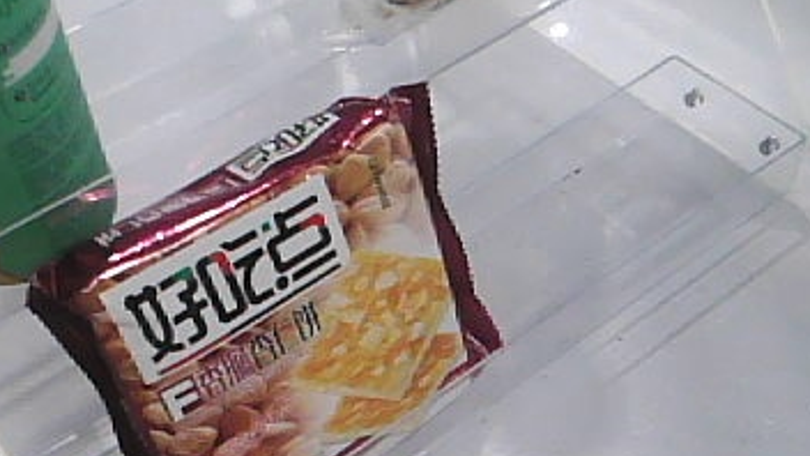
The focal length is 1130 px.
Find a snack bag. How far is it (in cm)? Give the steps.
Location: (263, 323)
Endpoints: (113, 416), (449, 219)
Apparent size = sqrt((449 - 113)^2 + (416 - 219)^2) = 389 px
Physical size: about 13.2 cm
Distance = focal length * physical size / apparent size = 1130 * 13.2 / 389 = 38.3 cm
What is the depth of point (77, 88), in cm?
34.0
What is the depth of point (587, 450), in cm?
43.3
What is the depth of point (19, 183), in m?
0.333
